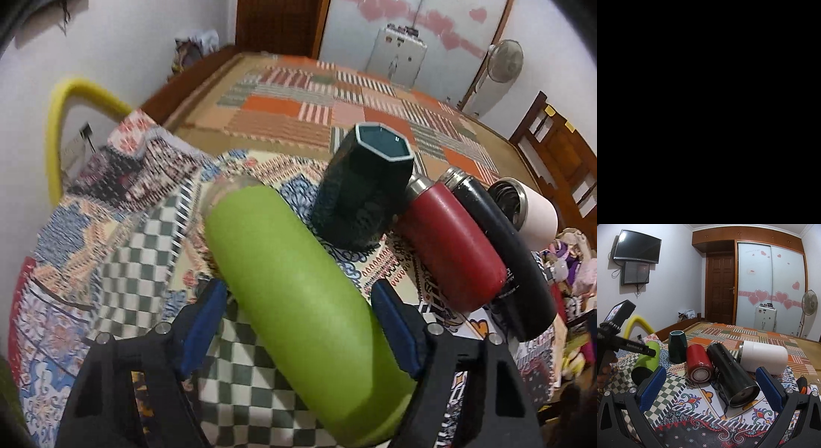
<question>What's the depth to the white cup at (763, 358)? Round it.</question>
<answer>23 centimetres</answer>
<question>Is the red cup at (698, 363) less than 40 centimetres away from where the picture was taken?</question>
<answer>Yes</answer>
<question>For this image, determine the depth of the patterned cloth at (687, 398). Round it.</question>
<answer>19 centimetres</answer>
<question>Camera-to-dark green hexagonal cup at (677, 346) range? Round it.</question>
<answer>30 centimetres</answer>
<question>What distance is point (674, 264) from the camera at? Round it.</question>
<answer>153 centimetres</answer>
<question>Find the depth of the black cup at (730, 375). Round it.</question>
<answer>18 centimetres</answer>
<question>camera to point (694, 339) distance pls
Round it.</question>
<answer>94 centimetres</answer>
<question>How far is point (710, 325) from where the picture was taken? Round it.</question>
<answer>133 centimetres</answer>
